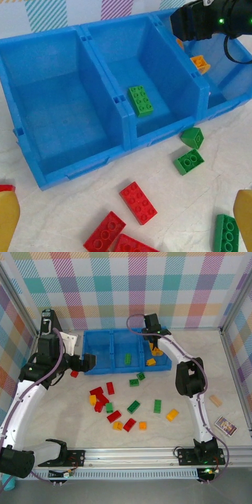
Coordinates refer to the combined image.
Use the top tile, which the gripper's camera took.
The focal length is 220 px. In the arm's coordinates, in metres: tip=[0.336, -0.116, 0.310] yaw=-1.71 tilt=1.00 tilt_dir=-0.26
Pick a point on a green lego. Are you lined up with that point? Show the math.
Green lego: pixel (140, 100)
Where the gripper would land if lowered vertically: (93, 234)
Error right in the picture ~ 0.082 m
Error up in the picture ~ 0.245 m
Picture right, in the arm's axes = (cos(yaw), sin(yaw)) = (cos(-1.71), sin(-1.71)) = (-0.139, -0.990)
Picture up, in the arm's axes = (-sin(yaw), cos(yaw)) = (0.990, -0.139)
Move = error right * picture right + error up * picture up = 0.082 * (-0.139, -0.990) + 0.245 * (0.990, -0.139) = (0.231, -0.115) m
Target = tip + move = (0.336, -0.116) + (0.231, -0.115) = (0.567, -0.231) m
Distance to move = sqrt(0.231**2 + (-0.115)**2) = 0.258 m
Lined up (within 0.02 m)? 0.258 >= 0.02, so no
